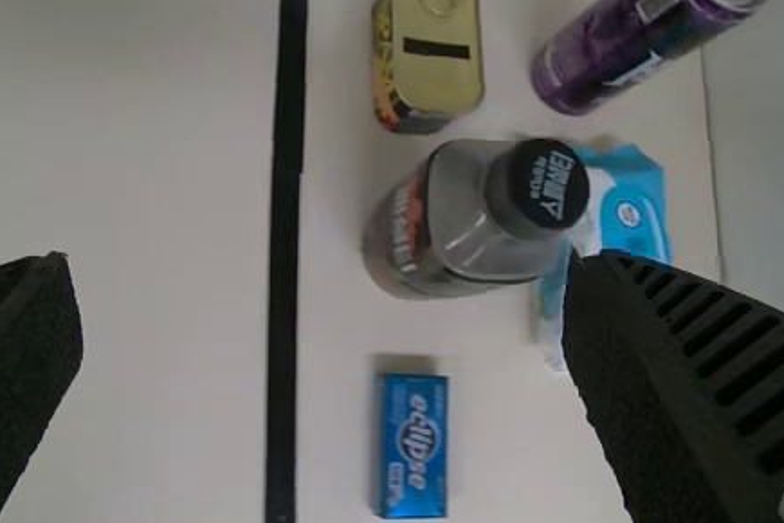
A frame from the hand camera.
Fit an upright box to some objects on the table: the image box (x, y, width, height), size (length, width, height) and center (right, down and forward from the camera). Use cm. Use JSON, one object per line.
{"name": "clear plastic bottle", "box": [362, 139, 227, 160], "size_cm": [6.6, 5.0, 17.2], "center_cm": [2.8, -1.4, 35.9]}

